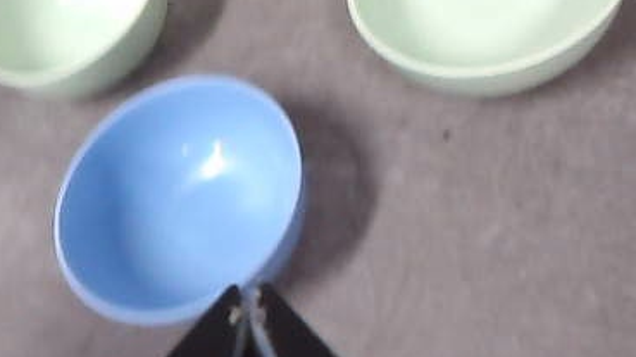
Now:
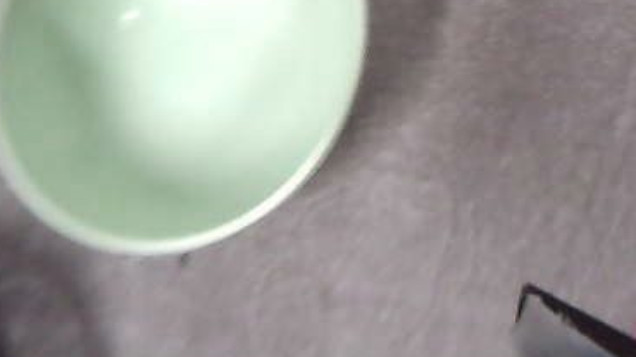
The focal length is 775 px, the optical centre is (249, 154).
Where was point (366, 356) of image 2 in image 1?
[585, 208]
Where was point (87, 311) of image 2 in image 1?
[363, 163]
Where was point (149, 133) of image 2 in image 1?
[436, 52]
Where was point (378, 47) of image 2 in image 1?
[622, 16]
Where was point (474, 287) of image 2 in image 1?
out of view
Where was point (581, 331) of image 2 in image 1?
on the gripper
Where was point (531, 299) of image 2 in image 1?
on the gripper
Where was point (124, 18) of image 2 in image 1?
out of view
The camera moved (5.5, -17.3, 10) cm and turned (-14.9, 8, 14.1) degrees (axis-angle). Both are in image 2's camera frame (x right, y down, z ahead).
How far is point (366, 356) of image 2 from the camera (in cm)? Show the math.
In image 1: (585, 208)
Lens distortion: small
With the camera's turn undone = (585, 208) rotated by (14.9, -8, -14.1) degrees = (449, -61)
Disparity in y = -61 - 356 = -417 px
Pixels from centre = -61 - 154 = -215 px
Depth = (focal length · move down - pixels from centre · move ahead) / disparity = (775 · (-17.3) - (-215) · 10) / (-417) = (-13407.5 - (-2150)) / (-417) = -11257.5 / (-417) = 27.0 cm
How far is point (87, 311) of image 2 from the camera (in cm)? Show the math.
In image 1: (363, 163)
Lens distortion: small
With the camera's turn undone = (363, 163) rotated by (14.9, -8, -14.1) degrees = (230, -56)
Disparity in y = -56 - 311 = -367 px
Pixels from centre = -56 - 154 = -210 px
Depth = (focal length · move down - pixels from centre · move ahead) / disparity = (775 · (-17.3) - (-210) · 10) / (-367) = (-13407.5 - (-2100)) / (-367) = -11307.5 / (-367) = 30.8 cm
